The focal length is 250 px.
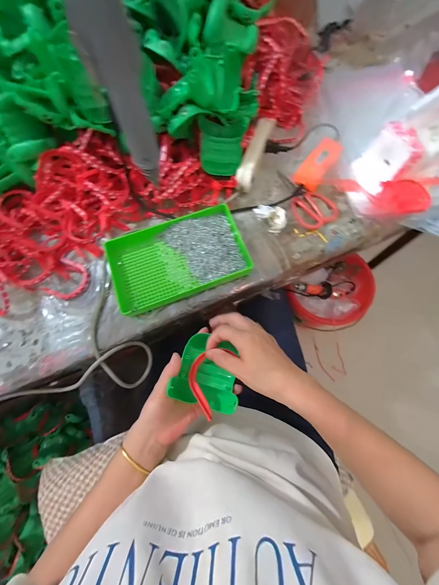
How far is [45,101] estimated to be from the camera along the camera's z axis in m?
0.41

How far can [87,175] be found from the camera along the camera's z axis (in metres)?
0.45

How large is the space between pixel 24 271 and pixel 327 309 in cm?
89.9

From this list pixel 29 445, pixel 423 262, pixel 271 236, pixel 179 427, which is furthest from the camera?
pixel 423 262

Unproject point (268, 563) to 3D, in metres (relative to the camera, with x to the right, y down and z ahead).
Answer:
(0.035, 0.196, 0.177)

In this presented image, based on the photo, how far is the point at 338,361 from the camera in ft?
3.61

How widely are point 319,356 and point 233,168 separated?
91.0cm

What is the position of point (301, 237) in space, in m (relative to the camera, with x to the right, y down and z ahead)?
(0.167, -0.112, 0.497)

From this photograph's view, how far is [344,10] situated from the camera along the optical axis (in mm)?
1081

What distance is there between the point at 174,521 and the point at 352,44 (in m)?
1.12

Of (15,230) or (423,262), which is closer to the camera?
(15,230)

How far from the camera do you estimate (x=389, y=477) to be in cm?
25.5

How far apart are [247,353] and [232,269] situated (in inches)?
7.43

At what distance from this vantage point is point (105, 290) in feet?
1.54

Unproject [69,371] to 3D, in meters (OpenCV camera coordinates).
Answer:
(-0.299, 0.158, 0.489)

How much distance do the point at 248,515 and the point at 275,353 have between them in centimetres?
15.3

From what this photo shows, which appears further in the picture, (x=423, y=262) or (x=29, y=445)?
(x=423, y=262)

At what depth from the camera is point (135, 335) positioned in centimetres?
45.6

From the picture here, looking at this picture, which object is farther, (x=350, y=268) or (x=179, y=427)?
(x=350, y=268)

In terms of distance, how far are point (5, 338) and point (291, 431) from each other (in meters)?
0.55

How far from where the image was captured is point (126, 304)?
445mm

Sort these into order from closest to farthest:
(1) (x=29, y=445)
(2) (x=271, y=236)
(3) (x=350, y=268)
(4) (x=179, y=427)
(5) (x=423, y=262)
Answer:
(4) (x=179, y=427) < (2) (x=271, y=236) < (1) (x=29, y=445) < (3) (x=350, y=268) < (5) (x=423, y=262)

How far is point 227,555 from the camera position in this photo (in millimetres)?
186
